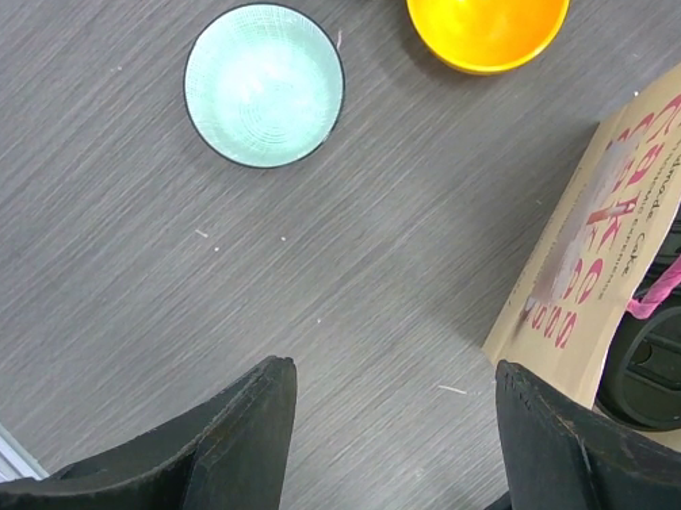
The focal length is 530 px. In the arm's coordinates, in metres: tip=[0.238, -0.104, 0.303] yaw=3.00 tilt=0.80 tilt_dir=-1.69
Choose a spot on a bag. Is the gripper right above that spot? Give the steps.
Bag: at (601, 238)
Spot straight below the gripper: (405, 298)
Offset right in the image ~ 0.091 m
Offset up in the image ~ 0.040 m
Image right, in the arm's axes = (cos(yaw), sin(yaw)) = (cos(3.00), sin(3.00)) = (-0.990, 0.141)
Image up, in the arm's axes = (-sin(yaw), cos(yaw)) = (-0.141, -0.990)
Move = offset right * image right + offset up * image up = 0.091 * (-0.990, 0.141) + 0.040 * (-0.141, -0.990) = (-0.096, -0.027) m
Goal = tip + move = (0.238, -0.104) + (-0.096, -0.027) = (0.142, -0.131) m
Length of the move = sqrt((-0.096)**2 + (-0.027)**2) = 0.100 m
Lined up (within 0.02 m)? 0.100 >= 0.02, so no
